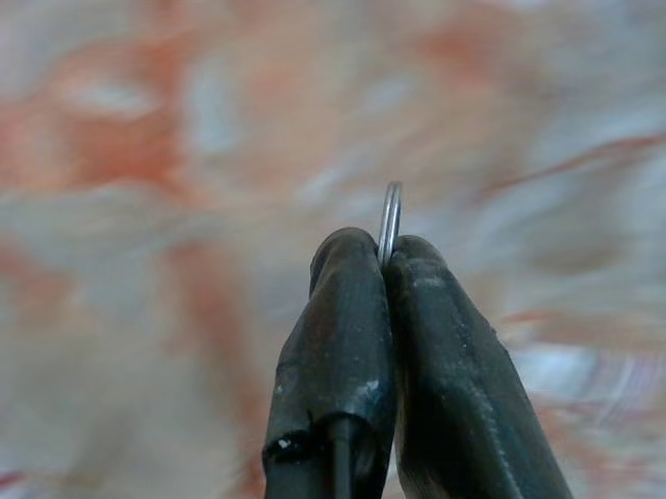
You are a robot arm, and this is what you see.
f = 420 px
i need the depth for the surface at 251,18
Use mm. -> 120
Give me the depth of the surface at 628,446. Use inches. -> 14.1
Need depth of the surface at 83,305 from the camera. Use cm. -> 16.8
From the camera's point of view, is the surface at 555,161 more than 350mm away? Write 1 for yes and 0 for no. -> 0
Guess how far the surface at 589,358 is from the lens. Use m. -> 0.266
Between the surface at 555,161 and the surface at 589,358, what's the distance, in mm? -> 159
